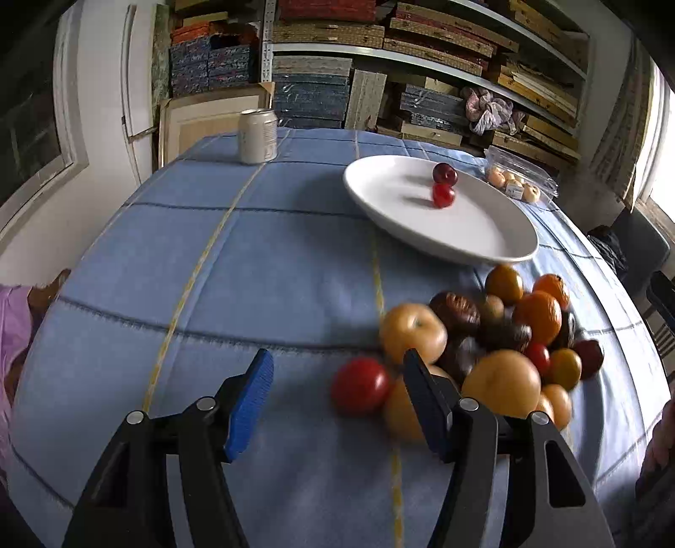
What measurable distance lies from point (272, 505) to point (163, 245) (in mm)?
240

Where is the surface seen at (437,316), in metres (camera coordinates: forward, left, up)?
(0.173, -0.069, -0.021)

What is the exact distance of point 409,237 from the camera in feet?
0.701

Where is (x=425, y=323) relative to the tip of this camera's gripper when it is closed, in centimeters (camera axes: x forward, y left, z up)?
(2.5, -5.4, 1.2)

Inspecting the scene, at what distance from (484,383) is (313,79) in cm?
139.0

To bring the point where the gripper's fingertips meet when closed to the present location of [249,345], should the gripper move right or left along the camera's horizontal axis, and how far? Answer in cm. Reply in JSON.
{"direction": "left", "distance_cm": 5.9}

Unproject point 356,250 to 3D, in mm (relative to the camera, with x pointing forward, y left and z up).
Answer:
(240, -17, 34)

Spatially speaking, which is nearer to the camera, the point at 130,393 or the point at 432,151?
the point at 130,393

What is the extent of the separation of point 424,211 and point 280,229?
176 mm

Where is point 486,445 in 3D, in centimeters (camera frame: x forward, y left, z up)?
(5.2, -4.0, -4.3)

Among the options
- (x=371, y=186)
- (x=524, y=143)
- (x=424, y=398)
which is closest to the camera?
(x=424, y=398)

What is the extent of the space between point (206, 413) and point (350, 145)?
1.754 ft

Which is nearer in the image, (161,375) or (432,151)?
(161,375)

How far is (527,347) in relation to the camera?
14.9cm

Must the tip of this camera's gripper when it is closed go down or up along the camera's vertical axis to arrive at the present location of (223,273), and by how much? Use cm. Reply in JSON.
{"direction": "up", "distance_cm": 4.6}

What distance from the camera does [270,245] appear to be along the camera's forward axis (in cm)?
23.2

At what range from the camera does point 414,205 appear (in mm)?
309

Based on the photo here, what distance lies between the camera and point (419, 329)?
152 mm

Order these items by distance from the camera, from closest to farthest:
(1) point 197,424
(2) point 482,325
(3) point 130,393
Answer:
(1) point 197,424, (3) point 130,393, (2) point 482,325

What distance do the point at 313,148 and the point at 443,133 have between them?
1063mm

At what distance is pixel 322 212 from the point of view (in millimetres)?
280

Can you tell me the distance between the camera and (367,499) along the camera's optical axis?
103mm

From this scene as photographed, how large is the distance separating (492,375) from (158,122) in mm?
1658

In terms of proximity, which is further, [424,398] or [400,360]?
[400,360]

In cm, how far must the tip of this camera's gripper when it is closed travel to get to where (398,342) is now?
4.0

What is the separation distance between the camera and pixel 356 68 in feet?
3.226

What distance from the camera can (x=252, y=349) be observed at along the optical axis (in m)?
0.161
